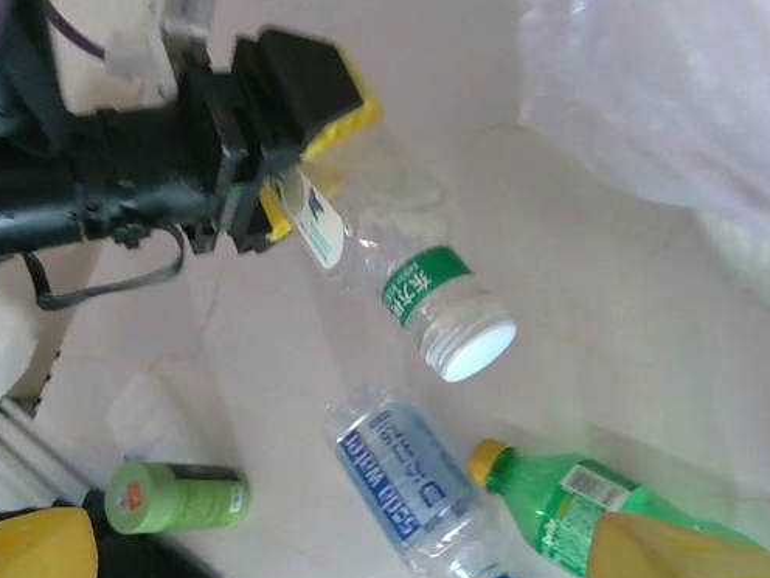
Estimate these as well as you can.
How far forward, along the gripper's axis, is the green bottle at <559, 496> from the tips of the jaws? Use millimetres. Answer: 181 mm.
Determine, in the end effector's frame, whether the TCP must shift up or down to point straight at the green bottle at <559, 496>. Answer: Down.
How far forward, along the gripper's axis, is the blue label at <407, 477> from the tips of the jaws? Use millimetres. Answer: 221 mm.
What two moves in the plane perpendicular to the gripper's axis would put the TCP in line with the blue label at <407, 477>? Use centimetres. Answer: Right: 4.1 cm and down: 18.0 cm.
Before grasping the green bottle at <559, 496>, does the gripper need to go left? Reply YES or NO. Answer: NO.
